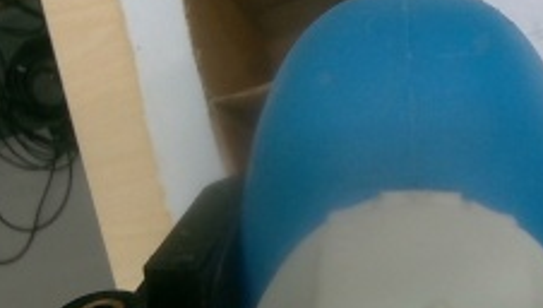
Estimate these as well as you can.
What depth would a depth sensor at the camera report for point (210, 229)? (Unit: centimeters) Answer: 8.1
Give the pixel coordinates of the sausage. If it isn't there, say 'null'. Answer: null
